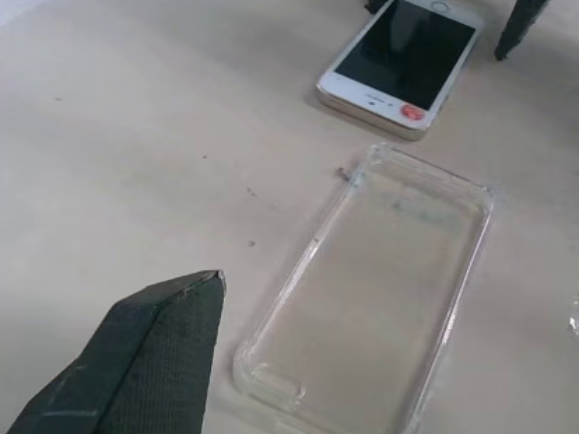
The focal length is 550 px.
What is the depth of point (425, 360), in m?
0.173
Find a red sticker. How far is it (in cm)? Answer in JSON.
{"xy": [409, 109], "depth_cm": 24.0}
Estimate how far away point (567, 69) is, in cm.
29.7
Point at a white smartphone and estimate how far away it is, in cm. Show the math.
Position in the image: (389, 80)
Opposite edges: (356, 36), (450, 85)
Size in the image = sqrt((450 - 356)^2 + (85 - 36)^2) = 106 px
True size ≈ 5.2 cm
Depth = focal length * true size / size in the image = 550 * 5.2 / 106 = 27.0 cm
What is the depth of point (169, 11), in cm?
24.8
